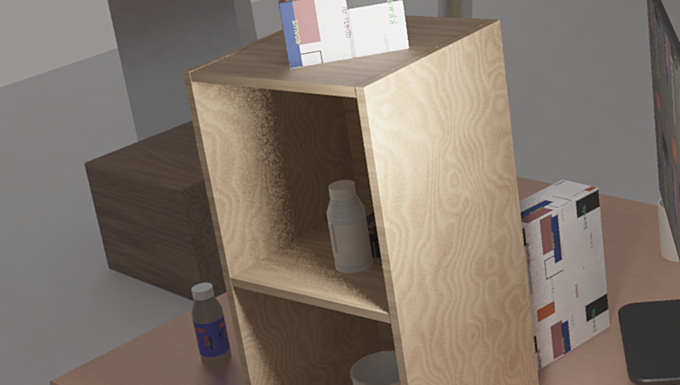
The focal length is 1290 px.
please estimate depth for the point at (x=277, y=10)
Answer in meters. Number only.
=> 7.09
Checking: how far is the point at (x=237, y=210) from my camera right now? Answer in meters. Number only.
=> 1.50
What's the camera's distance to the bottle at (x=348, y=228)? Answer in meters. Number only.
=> 1.45
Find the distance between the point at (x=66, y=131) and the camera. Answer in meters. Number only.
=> 5.49
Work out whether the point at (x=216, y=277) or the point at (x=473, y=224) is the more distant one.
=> point at (x=216, y=277)
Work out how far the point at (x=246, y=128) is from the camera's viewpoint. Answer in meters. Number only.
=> 1.50
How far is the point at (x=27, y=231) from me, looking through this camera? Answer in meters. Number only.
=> 4.44
